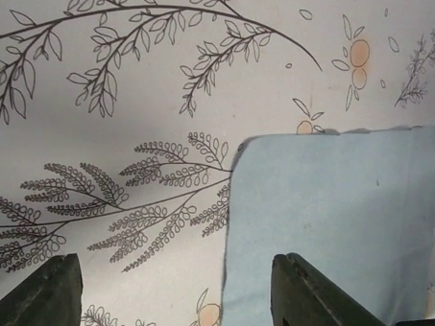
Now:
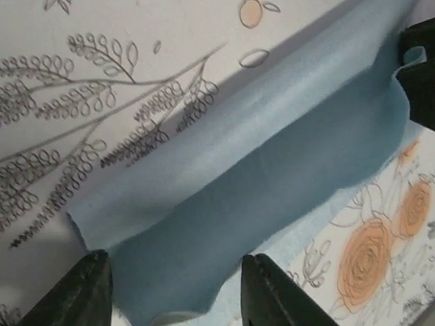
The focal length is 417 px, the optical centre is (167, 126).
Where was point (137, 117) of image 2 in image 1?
[219, 193]
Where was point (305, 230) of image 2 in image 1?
hidden
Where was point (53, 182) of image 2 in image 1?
[159, 230]
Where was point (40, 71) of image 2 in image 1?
[168, 152]
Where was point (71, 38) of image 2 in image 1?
[190, 134]
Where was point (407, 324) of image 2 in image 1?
out of view
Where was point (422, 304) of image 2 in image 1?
out of view
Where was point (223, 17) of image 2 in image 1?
[285, 132]
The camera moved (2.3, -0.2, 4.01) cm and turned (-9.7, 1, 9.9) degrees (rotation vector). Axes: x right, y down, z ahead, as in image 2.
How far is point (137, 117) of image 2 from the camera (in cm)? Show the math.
Match in image 1: (219, 193)
Lens distortion: small
With the camera's turn undone = (219, 193) rotated by (9.7, -1, -9.9) degrees = (216, 113)
Disparity in x = 216 − 137 = 79 px
Pixels from centre = 216 − 167 = 49 px
Depth = (focal length × move right − pixels from centre × move ahead) / disparity = (417 × 2.3 − 49 × 4.01) / 79 = (959.1 − 196.49) / 79 = 762.61 / 79 = 9.7 cm
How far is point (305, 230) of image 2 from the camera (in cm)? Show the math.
Match in image 1: hidden, so can't triangulate
Estimated depth ≈ 14.1 cm
